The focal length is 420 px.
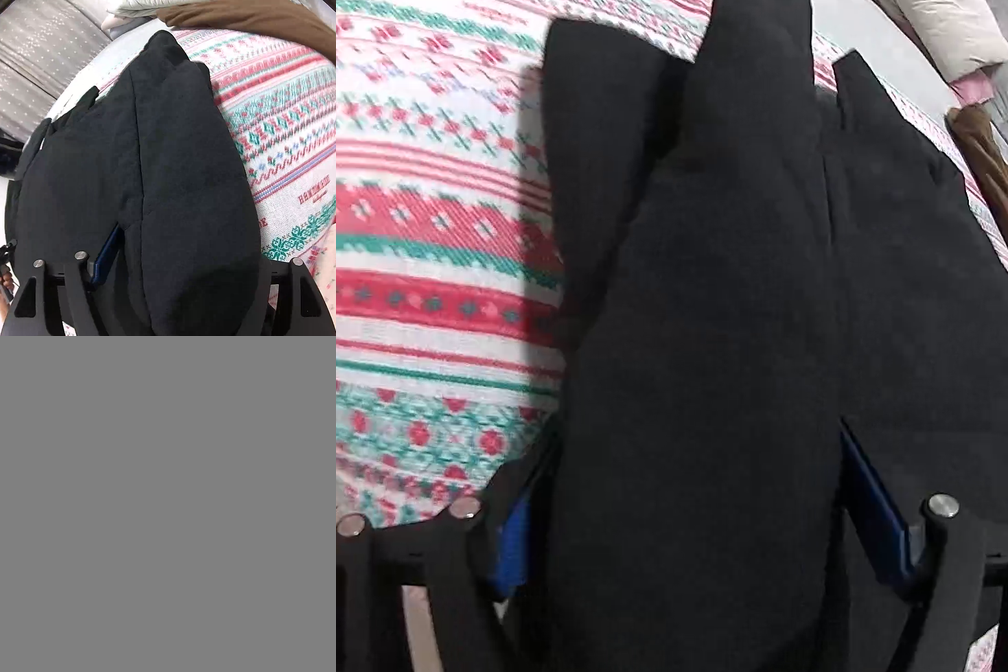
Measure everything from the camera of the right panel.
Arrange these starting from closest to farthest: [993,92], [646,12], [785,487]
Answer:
[785,487] < [646,12] < [993,92]

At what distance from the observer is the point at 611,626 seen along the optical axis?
6.8 cm

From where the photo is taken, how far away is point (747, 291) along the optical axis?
9.9cm

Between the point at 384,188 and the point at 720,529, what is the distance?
5.44 inches

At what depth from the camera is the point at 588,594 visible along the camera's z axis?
0.07 metres

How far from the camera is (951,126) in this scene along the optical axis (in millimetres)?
608

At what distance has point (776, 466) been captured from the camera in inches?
3.37

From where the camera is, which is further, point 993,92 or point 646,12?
point 993,92

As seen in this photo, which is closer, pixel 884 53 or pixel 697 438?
pixel 697 438

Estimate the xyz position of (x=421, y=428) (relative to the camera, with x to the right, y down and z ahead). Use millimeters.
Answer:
(-69, 26, 99)

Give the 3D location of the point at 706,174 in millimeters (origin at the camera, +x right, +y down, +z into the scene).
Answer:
(9, -45, 113)

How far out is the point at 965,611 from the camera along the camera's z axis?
4.1cm

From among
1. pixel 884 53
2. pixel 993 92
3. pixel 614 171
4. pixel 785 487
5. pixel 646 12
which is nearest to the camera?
pixel 785 487

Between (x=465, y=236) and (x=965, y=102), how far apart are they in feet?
4.81

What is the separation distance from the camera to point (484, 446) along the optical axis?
4.26 inches

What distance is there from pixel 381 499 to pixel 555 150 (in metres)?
0.12

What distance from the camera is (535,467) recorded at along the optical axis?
89 mm

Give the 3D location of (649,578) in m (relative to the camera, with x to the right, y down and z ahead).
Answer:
(-0.005, 0.048, 0.073)

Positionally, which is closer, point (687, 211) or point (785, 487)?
point (785, 487)

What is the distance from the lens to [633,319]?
10.0 cm

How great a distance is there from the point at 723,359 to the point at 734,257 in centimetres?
2.6

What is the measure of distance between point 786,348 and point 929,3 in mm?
1400

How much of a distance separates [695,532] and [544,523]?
0.111 feet
